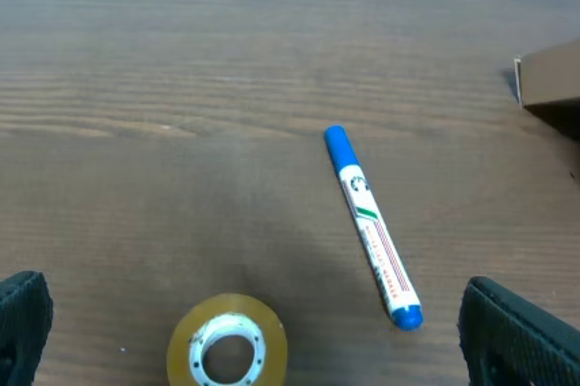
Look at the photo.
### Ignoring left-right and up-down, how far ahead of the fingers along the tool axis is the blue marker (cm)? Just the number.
13.5

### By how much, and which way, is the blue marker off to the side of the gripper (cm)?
6.9 to the right

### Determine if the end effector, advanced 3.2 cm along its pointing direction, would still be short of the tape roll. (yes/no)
Yes

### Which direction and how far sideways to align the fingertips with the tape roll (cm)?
1.1 to the left

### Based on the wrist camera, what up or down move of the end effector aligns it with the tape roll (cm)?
11.6 down

